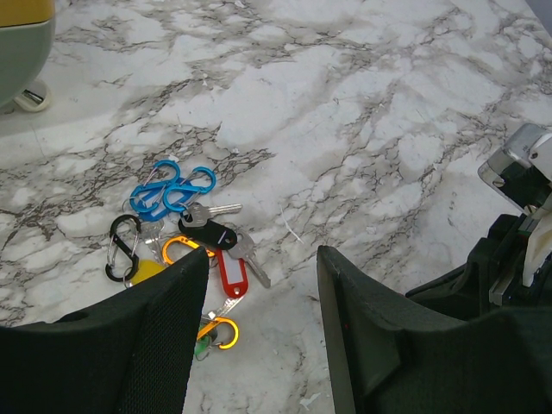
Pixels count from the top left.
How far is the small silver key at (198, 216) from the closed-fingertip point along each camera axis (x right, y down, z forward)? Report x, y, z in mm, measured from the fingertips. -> (-58, -15, 123)
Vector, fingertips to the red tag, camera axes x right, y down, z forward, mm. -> (-29, 26, 120)
